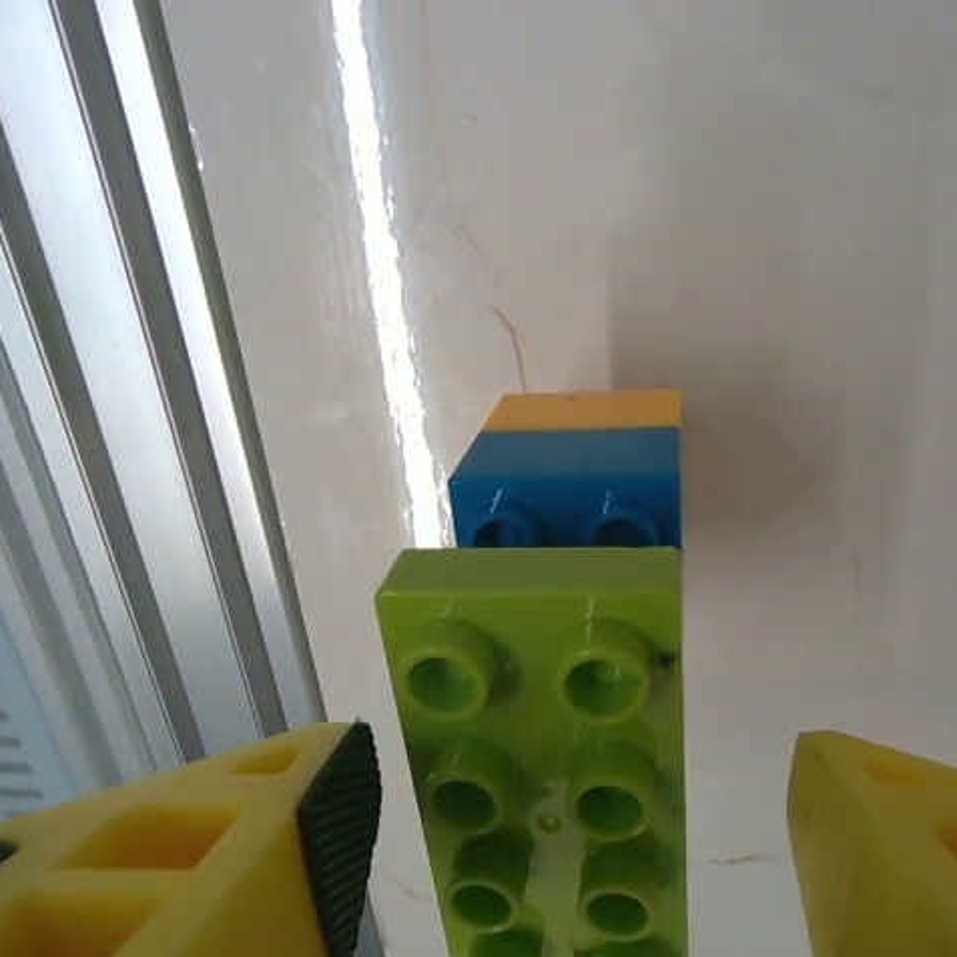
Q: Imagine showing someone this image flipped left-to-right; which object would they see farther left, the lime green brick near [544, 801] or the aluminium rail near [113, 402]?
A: the lime green brick
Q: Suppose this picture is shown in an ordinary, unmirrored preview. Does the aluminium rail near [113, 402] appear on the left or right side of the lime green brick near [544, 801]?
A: left
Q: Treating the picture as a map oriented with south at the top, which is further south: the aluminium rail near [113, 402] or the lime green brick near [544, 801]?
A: the aluminium rail
